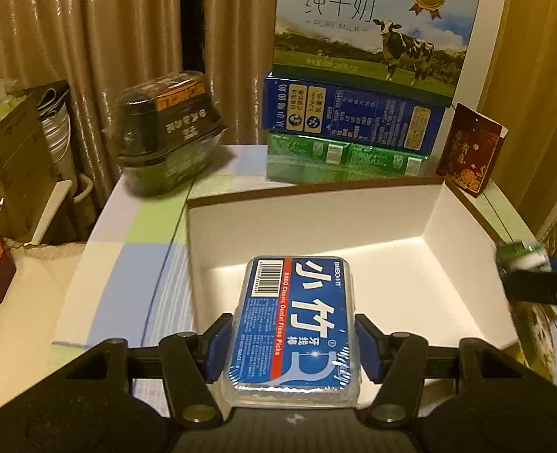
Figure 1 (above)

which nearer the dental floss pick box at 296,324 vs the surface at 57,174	the dental floss pick box at 296,324
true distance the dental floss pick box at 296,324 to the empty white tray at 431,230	15.9 inches
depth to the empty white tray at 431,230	17.8 inches
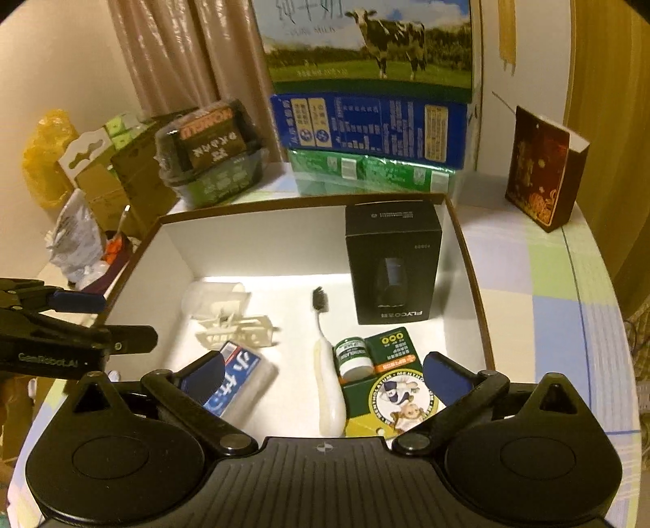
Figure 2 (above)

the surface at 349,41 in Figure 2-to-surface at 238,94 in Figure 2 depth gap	39.2 inches
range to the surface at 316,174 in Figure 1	21.1 inches
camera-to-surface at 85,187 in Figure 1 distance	53.3 inches
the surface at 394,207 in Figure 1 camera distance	16.4 inches
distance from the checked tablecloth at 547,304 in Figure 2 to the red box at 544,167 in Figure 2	7.5 inches
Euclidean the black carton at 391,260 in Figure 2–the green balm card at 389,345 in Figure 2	3.9 inches
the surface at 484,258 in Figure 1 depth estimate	13.6 inches
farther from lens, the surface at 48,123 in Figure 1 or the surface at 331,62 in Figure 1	the surface at 48,123 in Figure 1
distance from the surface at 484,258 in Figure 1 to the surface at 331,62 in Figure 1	13.2 inches
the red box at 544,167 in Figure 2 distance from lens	12.6 inches
